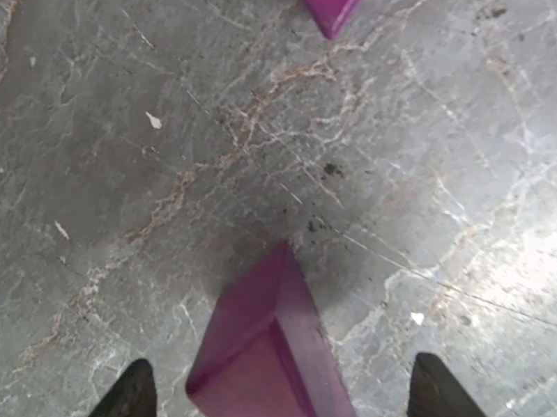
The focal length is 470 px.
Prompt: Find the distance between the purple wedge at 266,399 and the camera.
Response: around 0.096 m

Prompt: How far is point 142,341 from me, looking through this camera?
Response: around 0.134 m

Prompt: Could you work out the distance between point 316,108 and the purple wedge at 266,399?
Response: around 0.056 m

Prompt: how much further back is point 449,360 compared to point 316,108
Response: around 0.021 m

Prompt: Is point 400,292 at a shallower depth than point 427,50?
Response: no

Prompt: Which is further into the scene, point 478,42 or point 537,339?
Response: point 537,339

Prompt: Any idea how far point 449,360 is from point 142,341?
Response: around 0.080 m

